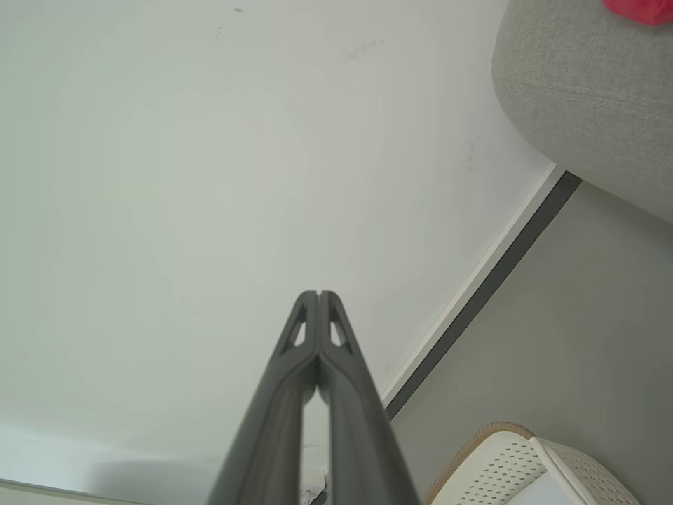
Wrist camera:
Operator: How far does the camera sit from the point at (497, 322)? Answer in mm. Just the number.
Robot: 679
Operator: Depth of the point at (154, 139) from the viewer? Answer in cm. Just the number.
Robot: 49.8
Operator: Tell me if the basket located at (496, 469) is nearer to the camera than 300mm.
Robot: no
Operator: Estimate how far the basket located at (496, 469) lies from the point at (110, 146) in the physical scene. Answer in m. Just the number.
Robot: 0.718
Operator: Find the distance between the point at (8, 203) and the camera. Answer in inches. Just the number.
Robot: 20.2
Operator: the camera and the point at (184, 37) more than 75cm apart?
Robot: no
